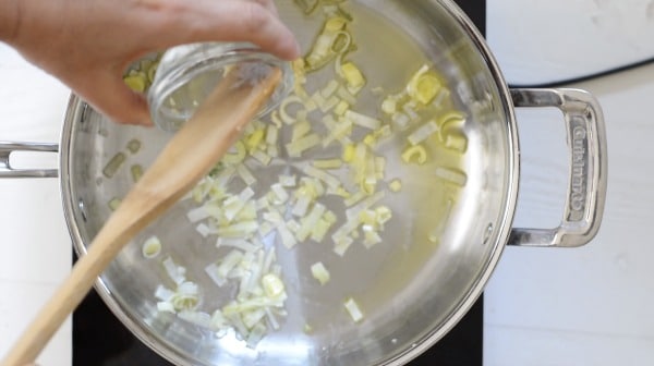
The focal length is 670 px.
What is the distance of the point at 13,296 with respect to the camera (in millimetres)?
821

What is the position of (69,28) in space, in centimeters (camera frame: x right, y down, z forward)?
(-21, -12, 54)

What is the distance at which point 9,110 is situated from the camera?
82 cm

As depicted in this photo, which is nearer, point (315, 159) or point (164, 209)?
point (164, 209)

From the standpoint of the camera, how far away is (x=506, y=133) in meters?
0.71

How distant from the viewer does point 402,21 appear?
809mm

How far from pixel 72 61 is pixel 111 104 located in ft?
0.20

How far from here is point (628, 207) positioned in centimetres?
79

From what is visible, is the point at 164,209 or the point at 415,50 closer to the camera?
the point at 164,209

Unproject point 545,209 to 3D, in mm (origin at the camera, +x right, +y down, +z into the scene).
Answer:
(259, 32, 797)

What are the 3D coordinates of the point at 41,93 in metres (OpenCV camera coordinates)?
(-0.35, -0.11, 0.81)

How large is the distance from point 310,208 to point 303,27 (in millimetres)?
219

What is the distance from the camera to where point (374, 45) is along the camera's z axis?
32.1 inches

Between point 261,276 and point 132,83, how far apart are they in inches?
10.7

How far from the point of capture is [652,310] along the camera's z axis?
791 millimetres

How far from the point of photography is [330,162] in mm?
815

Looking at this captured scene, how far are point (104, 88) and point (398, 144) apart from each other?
1.18 ft

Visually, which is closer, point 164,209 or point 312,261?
point 164,209

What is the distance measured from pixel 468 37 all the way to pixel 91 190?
17.7 inches

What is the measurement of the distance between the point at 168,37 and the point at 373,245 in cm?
39

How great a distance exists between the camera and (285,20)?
0.80 metres
